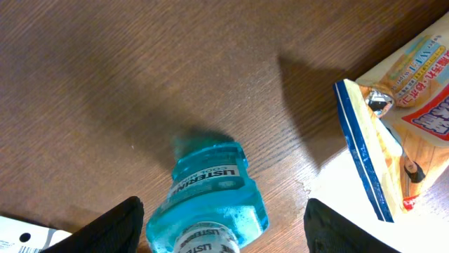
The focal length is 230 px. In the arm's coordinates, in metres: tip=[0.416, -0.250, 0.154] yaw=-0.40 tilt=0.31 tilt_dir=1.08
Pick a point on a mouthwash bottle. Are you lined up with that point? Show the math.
Mouthwash bottle: at (209, 218)
Where the gripper would land: (220, 179)
Gap right in the picture ≈ -0.006 m
Gap up in the picture ≈ -0.017 m
Picture right, in the arm's axes = (cos(yaw), sin(yaw)) = (cos(-0.40), sin(-0.40)) = (0.921, -0.389)
Picture up, in the arm's axes = (-sin(yaw), cos(yaw)) = (0.389, 0.921)
Move = gap right · picture right + gap up · picture up = -0.006 · (0.921, -0.389) + (-0.017) · (0.389, 0.921) = (-0.012, -0.013) m
Target = tip + move = (0.416, -0.250) + (-0.012, -0.013) = (0.404, -0.263) m
Distance to move = √((-0.012)² + (-0.013)²) = 0.018 m
Lined up (within 0.02 m)? 0.018 < 0.02, so yes
